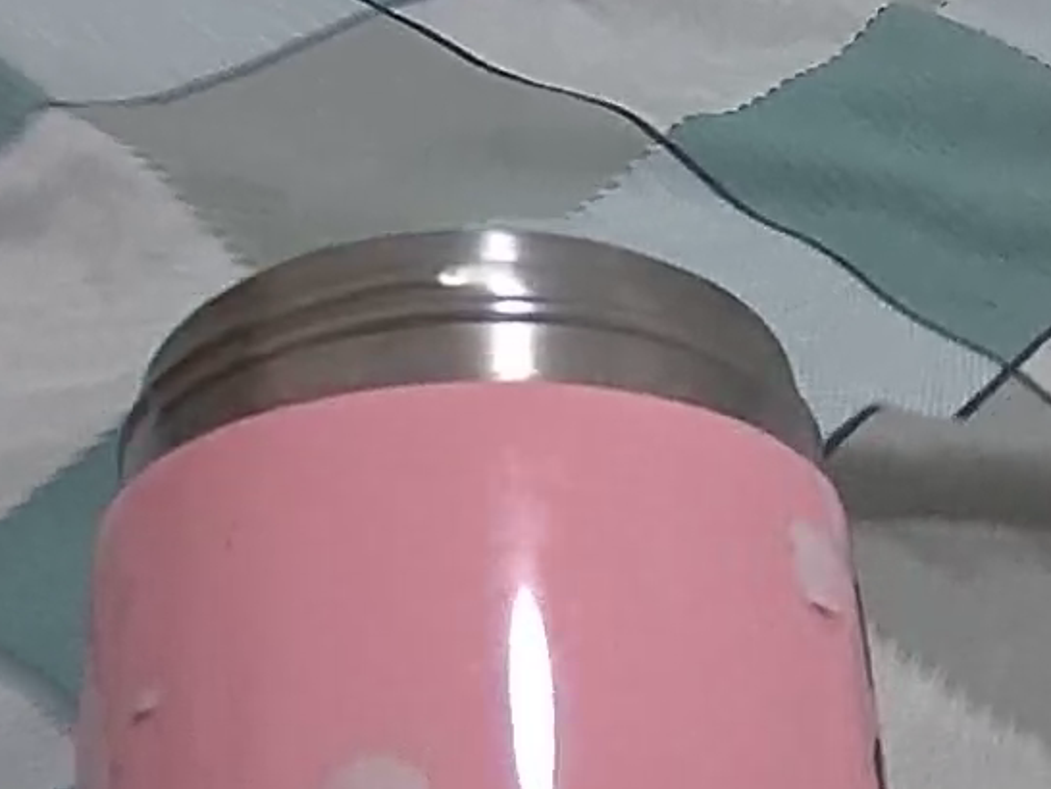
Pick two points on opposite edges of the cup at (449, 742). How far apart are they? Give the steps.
Physical size ~ 6.5 cm
Edges: (76, 749), (877, 734)
Apparent size = sqrt((877 - 76)**2 + (749 - 734)**2) = 801 px
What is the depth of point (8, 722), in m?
0.230
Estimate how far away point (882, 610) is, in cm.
25.8
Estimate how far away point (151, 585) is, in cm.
11.3
